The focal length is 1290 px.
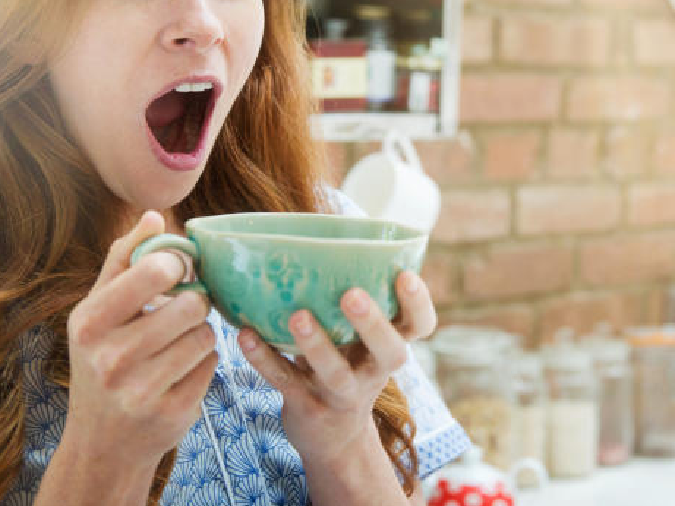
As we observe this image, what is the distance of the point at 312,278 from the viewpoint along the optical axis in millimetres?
707

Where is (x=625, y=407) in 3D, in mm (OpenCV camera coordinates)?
(456, 244, 2035)

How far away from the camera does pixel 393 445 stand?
1113mm

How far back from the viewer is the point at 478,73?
199 cm

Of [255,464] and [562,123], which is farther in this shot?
[562,123]

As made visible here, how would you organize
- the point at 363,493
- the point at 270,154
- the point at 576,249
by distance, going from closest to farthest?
the point at 363,493 < the point at 270,154 < the point at 576,249

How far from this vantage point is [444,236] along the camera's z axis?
6.51 feet

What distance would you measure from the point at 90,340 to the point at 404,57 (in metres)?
0.99

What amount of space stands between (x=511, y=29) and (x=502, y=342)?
0.51 m

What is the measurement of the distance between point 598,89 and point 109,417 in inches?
61.3

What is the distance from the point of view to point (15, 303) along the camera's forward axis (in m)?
0.99

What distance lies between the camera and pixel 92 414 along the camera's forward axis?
78 cm

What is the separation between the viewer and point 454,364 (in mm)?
1841

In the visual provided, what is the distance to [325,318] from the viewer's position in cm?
72

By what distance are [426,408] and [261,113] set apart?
32 cm

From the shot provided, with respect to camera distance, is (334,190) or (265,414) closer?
(265,414)

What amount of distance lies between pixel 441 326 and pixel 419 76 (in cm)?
52

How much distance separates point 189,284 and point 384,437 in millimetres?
421

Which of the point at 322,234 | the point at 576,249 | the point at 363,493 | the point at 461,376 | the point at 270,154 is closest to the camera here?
the point at 322,234

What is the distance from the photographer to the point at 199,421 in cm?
105

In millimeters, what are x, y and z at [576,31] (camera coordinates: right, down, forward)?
(398, -369, 2116)

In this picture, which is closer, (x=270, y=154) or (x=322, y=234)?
(x=322, y=234)

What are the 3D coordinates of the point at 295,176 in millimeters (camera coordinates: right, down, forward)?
(-39, -72, 1201)
